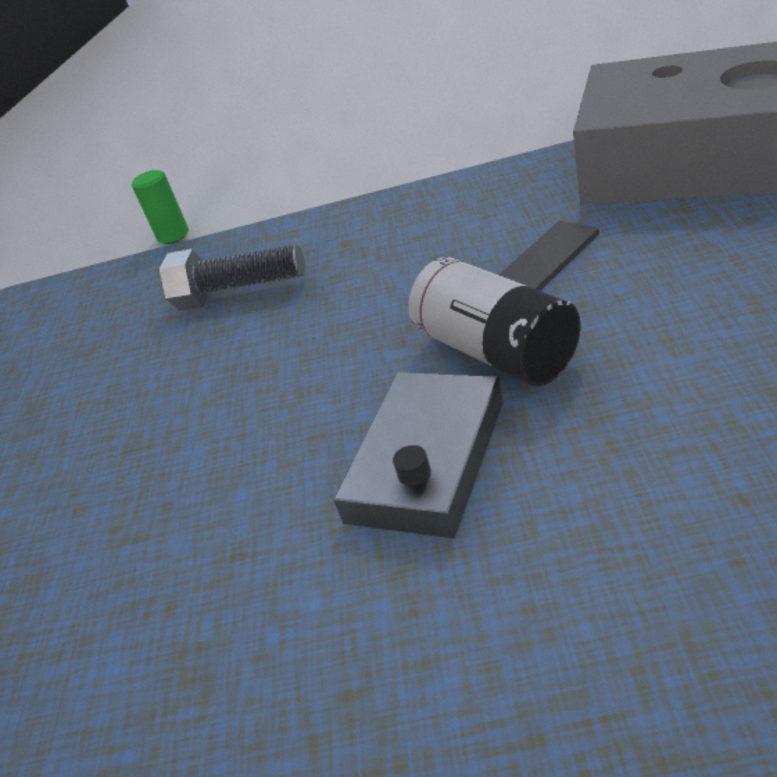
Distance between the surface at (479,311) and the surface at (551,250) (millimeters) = 85 millimetres
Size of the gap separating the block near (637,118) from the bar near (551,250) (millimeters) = 20 millimetres
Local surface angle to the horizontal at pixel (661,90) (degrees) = 0 deg
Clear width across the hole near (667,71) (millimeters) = 14 millimetres
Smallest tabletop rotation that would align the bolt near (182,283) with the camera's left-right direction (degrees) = 4 deg
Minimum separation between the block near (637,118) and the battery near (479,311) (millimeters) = 91 millimetres
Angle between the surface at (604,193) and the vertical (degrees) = 0 deg
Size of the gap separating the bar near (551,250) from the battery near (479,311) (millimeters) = 8 millimetres
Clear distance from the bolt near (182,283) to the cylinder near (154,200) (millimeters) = 56 millimetres
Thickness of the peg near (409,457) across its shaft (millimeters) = 11 millimetres
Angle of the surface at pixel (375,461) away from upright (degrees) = 90 deg
